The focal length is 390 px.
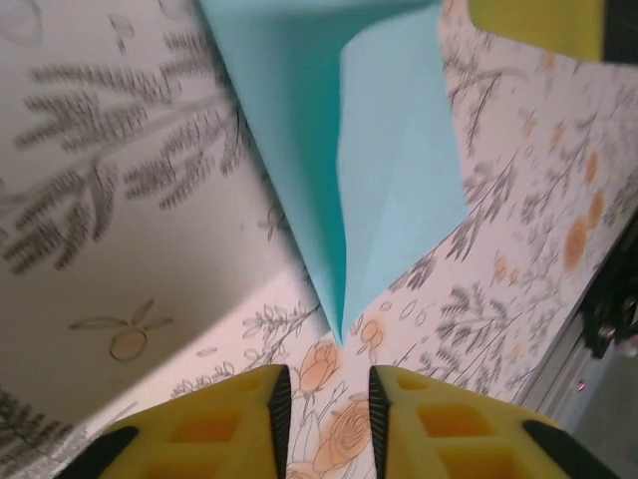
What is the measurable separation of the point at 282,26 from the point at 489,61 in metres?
0.11

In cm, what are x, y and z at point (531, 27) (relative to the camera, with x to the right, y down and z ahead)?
(5.5, -5.6, 10.2)

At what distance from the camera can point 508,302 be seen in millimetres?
226

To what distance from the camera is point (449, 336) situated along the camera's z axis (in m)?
0.19

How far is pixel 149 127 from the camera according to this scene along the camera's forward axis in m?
0.09

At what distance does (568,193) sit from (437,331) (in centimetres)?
15.0

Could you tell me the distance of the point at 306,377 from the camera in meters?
0.14

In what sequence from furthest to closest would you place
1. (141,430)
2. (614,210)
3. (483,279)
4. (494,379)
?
(614,210) → (494,379) → (483,279) → (141,430)

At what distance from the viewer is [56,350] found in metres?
0.09

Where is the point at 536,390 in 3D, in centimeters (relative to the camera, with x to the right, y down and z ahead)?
(15.5, 10.9, 27.9)

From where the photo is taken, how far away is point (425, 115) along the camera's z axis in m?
0.15

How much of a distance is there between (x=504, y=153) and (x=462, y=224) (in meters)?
0.05

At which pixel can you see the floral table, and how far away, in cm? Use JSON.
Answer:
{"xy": [478, 329], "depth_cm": 20.8}

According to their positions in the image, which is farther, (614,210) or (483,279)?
(614,210)

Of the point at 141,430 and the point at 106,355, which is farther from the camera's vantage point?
the point at 106,355

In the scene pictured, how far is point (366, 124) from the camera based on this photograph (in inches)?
5.19

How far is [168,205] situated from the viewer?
97mm

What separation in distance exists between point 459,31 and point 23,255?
6.51 inches
